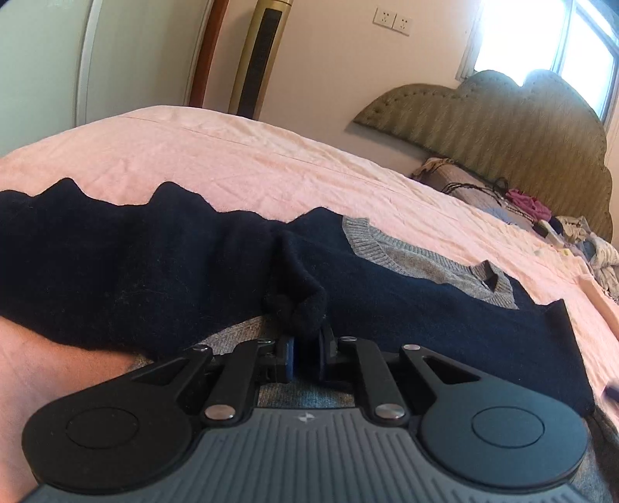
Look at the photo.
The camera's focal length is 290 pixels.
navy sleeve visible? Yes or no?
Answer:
yes
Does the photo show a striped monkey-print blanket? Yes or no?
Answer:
no
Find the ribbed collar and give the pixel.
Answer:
(371,248)
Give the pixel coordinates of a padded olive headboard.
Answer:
(503,116)
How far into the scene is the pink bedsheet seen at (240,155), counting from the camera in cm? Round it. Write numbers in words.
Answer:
thirty-five centimetres
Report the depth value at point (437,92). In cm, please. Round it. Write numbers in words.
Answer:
one hundred one centimetres
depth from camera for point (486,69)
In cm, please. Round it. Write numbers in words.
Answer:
ninety centimetres
